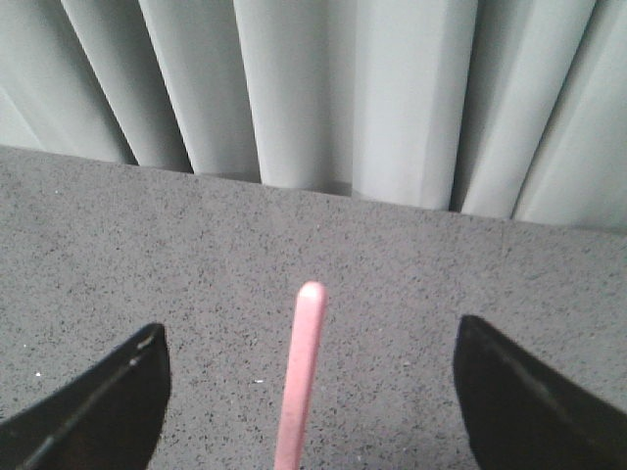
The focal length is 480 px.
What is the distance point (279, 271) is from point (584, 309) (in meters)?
0.23

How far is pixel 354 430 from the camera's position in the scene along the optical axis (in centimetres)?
30.7

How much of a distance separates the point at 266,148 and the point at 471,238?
0.20m

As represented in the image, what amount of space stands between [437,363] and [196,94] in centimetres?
31.7

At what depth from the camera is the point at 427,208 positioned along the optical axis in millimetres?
447

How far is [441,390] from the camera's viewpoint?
322mm

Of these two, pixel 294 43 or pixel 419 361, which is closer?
pixel 419 361

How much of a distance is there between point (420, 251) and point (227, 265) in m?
0.17

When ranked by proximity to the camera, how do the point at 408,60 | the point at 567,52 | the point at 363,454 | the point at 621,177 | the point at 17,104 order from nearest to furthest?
1. the point at 363,454
2. the point at 567,52
3. the point at 408,60
4. the point at 621,177
5. the point at 17,104

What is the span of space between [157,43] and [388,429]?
1.169 ft

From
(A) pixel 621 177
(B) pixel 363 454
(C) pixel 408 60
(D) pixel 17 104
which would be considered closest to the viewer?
(B) pixel 363 454

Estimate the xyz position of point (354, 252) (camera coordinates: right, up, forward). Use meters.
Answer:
(0.038, -0.024, 0.414)

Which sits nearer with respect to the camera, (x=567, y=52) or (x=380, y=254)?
(x=567, y=52)

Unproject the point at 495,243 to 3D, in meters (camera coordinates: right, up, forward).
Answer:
(0.156, -0.017, 0.409)

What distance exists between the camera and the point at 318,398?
32.4cm

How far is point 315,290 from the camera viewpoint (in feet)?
0.42

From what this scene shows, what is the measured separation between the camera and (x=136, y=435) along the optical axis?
0.311 ft

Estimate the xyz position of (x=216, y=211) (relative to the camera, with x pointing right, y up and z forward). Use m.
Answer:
(-0.091, 0.011, 0.464)

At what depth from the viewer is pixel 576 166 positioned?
0.37 metres

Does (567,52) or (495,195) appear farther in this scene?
(495,195)

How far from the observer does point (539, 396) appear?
3.13 inches

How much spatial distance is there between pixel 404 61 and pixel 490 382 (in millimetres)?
306

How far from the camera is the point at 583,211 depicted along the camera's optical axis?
408 millimetres
